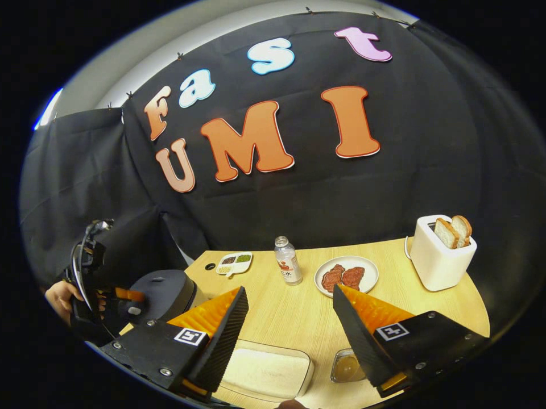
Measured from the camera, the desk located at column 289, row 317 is 0.417 m away.
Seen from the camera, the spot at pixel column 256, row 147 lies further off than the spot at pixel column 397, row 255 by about 0.178 m.
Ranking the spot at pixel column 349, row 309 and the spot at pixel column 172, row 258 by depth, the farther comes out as the spot at pixel column 172, row 258.
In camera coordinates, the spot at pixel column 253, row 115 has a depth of 0.635 m.
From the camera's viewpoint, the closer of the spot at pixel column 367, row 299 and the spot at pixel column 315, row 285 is the spot at pixel column 367, row 299.
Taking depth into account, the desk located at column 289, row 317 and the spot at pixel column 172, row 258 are 1.052 m apart.
